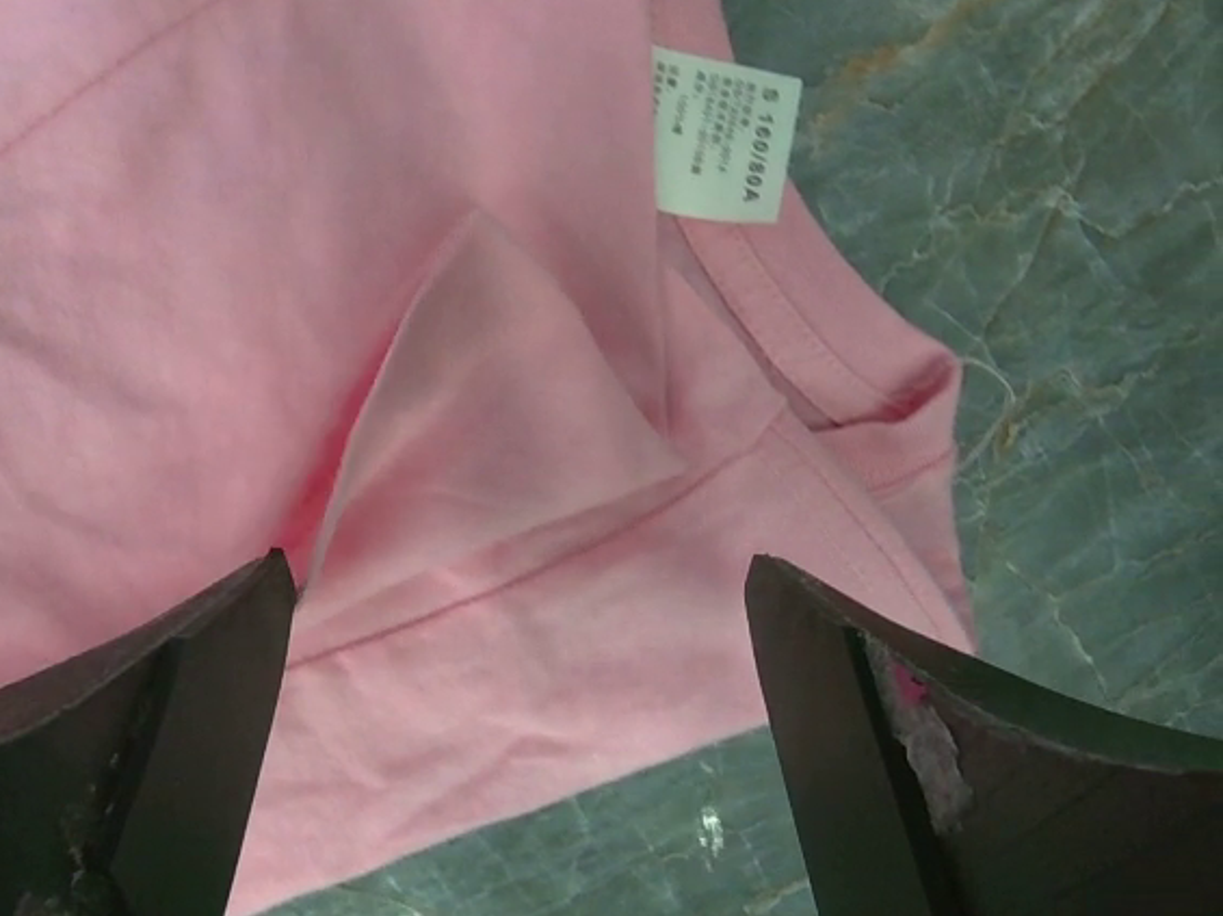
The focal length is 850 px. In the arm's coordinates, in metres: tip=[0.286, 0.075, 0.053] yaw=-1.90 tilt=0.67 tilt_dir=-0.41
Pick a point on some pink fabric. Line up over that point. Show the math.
Pink fabric: pixel (252, 241)
Spot straight below the gripper: (510, 536)
Gap right in the picture ≈ -0.050 m
Gap up in the picture ≈ 0.059 m
Picture right, in the arm's axes = (cos(yaw), sin(yaw)) = (cos(-1.90), sin(-1.90)) = (-0.323, -0.946)
Picture up, in the arm's axes = (-sin(yaw), cos(yaw)) = (0.946, -0.323)
Move = gap right × picture right + gap up × picture up = -0.050 × (-0.323, -0.946) + 0.059 × (0.946, -0.323) = (0.072, 0.028) m
New position = tip + move = (0.286, 0.075) + (0.072, 0.028) = (0.358, 0.103) m
Distance to move = √(0.072² + 0.028²) = 0.077 m
Lined up before moving (within 0.02 m)? 0.077 ≥ 0.02, so no
